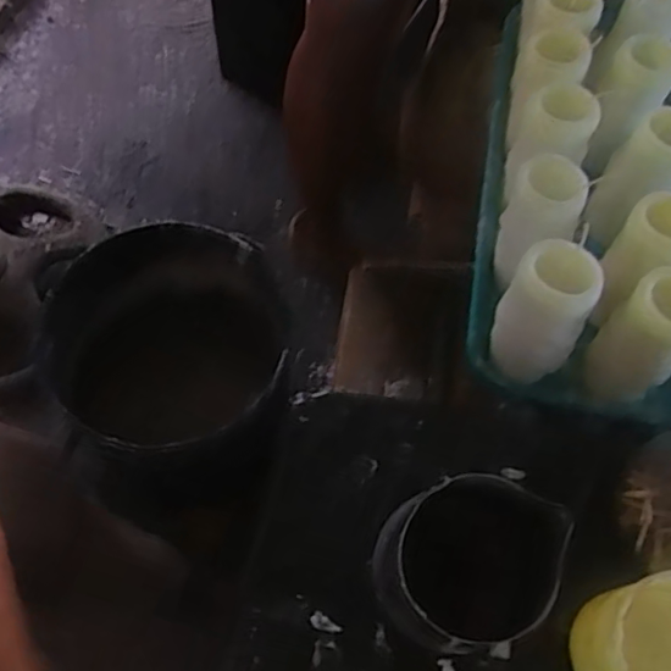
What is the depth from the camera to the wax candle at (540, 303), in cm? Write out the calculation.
Opposite edges: (577, 244), (508, 379)
True size parallel to the image plane ≈ 10.4 cm
Size in pixels = sqrt((577 - 508)^2 + (379 - 244)^2) = 152 px
Focal length ≈ 710 px
Depth = focal length * true size / size in pixels = 710 * 10.4 / 152 = 48.6 cm
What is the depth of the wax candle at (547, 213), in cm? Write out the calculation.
Opposite edges: (558, 155), (504, 289)
True size parallel to the image plane ≈ 10.7 cm
Size in pixels = sqrt((558 - 504)^2 + (289 - 155)^2) = 144 px
Depth = focal length * true size / size in pixels = 710 * 10.7 / 144 = 52.8 cm
